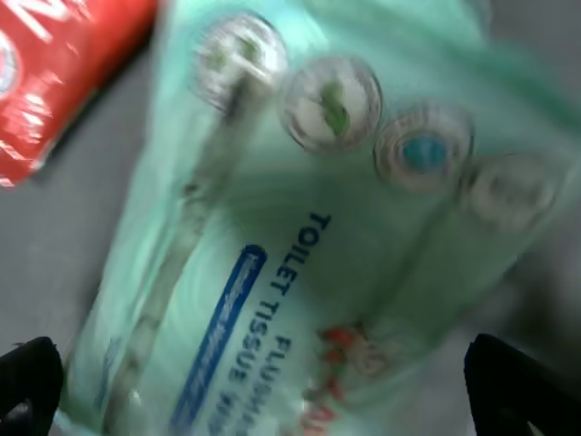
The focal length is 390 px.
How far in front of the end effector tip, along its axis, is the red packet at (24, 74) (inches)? ~0.5 inches
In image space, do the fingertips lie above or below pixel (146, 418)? above
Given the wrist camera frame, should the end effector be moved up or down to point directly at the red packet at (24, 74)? up
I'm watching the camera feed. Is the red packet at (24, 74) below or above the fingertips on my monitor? above
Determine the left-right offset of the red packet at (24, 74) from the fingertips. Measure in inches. left 1.9 inches
